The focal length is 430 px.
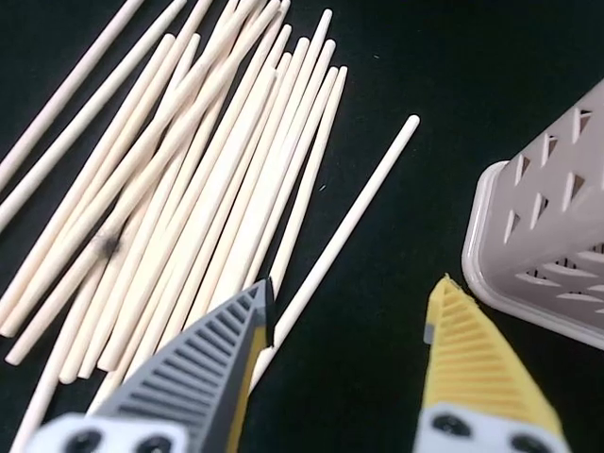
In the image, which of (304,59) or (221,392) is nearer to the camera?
(221,392)

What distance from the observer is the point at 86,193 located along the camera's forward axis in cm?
17.6

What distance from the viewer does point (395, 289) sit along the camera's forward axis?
179 millimetres

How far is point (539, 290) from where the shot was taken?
156 mm

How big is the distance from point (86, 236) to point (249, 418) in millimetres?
95

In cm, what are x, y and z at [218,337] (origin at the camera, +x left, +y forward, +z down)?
(1.7, 9.8, 2.7)

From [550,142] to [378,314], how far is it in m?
0.090

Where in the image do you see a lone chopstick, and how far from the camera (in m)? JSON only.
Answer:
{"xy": [344, 227], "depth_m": 0.183}

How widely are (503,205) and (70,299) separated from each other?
174mm

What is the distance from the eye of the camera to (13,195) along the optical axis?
172mm

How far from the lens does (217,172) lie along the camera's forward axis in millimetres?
184

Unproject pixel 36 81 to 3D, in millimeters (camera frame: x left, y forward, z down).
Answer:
(113, 191, -62)

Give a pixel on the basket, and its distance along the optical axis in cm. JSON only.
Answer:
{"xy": [543, 237], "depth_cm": 13.8}

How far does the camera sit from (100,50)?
199mm

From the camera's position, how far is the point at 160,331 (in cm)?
16.1

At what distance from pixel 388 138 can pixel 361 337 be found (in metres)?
0.093

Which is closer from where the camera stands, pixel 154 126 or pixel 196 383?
pixel 196 383

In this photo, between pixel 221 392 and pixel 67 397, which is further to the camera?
pixel 67 397

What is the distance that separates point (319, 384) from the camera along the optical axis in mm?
163
